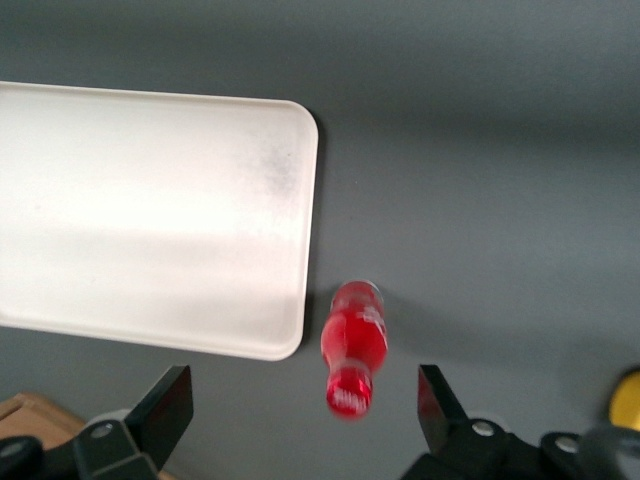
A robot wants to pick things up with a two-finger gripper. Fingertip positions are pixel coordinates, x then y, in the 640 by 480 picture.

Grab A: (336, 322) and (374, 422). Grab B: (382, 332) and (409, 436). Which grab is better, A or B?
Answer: A

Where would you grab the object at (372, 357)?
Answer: [[314, 379], [386, 369]]

